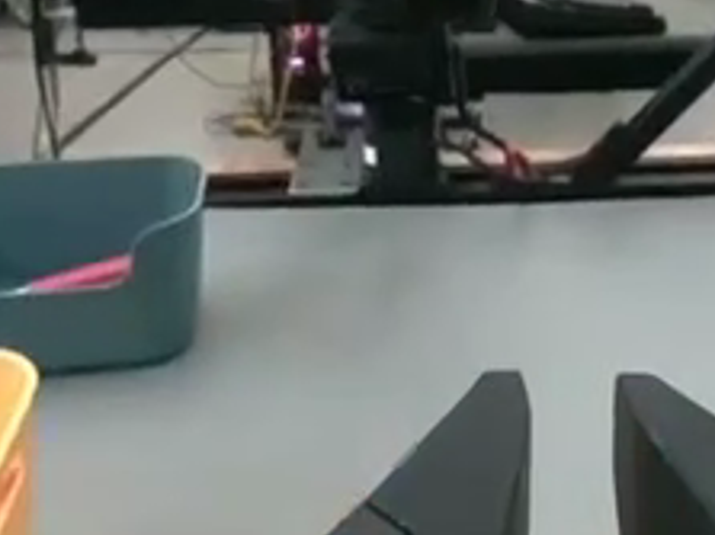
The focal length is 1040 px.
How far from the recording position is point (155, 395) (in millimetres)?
513

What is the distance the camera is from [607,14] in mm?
1134

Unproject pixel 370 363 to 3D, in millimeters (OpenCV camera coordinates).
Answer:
(8, 48, 531)

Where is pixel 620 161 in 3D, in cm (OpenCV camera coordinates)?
(19.8, -8.0, 76.3)

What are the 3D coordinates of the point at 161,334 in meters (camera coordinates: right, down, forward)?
(-0.097, 0.034, 0.541)

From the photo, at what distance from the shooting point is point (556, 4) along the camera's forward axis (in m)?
1.151

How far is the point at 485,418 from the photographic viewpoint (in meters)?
0.092

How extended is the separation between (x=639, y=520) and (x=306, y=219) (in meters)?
0.656

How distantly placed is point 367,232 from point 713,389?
294mm

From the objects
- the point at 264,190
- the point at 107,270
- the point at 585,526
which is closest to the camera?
the point at 585,526

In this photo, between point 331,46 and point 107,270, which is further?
point 331,46

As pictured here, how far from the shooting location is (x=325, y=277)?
2.108 ft

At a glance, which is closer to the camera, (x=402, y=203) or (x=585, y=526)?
(x=585, y=526)

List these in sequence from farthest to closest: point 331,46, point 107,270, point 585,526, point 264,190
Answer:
point 264,190 → point 331,46 → point 107,270 → point 585,526

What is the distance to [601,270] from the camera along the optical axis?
632mm

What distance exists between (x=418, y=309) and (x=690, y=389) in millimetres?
165

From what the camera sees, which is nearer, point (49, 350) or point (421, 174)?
point (49, 350)

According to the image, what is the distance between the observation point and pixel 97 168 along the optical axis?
2.084 ft

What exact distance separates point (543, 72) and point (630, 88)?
0.100m

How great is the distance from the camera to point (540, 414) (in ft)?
1.543

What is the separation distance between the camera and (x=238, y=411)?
1.620 ft

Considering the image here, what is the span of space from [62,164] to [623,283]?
1.115 feet

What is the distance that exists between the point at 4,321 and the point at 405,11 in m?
0.263
